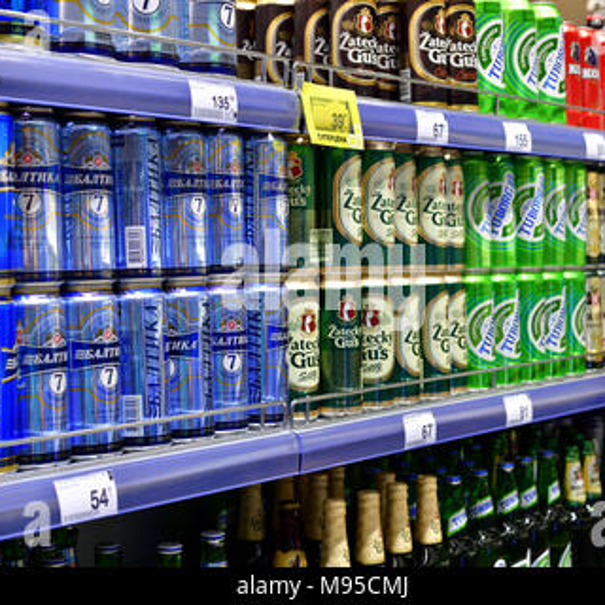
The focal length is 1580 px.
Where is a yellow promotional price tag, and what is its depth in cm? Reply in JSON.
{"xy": [331, 116], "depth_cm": 165.0}
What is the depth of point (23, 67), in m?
1.377
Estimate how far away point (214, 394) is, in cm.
158.5
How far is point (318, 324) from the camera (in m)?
1.722
